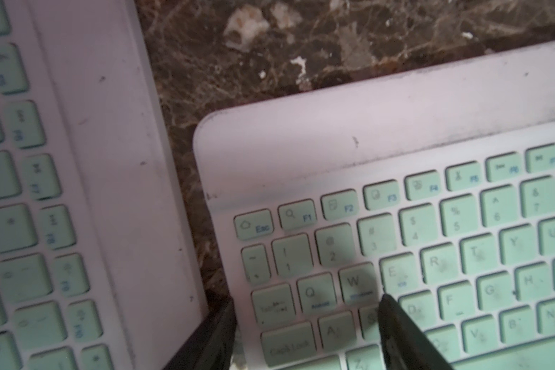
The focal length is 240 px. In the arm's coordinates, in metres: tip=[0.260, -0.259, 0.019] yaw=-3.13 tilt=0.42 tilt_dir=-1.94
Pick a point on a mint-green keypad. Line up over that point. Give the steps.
Mint-green keypad: at (37, 321)
Where the gripper would land: (306, 308)
Error right in the picture ≈ -0.094 m
Error up in the picture ≈ 0.004 m
Picture right, in the arm's axes = (cos(yaw), sin(yaw)) = (cos(-3.13), sin(-3.13)) = (-1.000, -0.012)
Picture up, in the arm's axes = (-sin(yaw), cos(yaw)) = (0.012, -1.000)
Move = error right × picture right + error up × picture up = -0.094 × (-1.000, -0.012) + 0.004 × (0.012, -1.000) = (0.094, -0.003) m
Goal = tip + move = (0.260, -0.259) + (0.094, -0.003) = (0.354, -0.262) m
Length of the move = √(0.094² + (-0.003)²) = 0.094 m
Lined up before moving (within 0.02 m)? 0.094 ≥ 0.02, so no
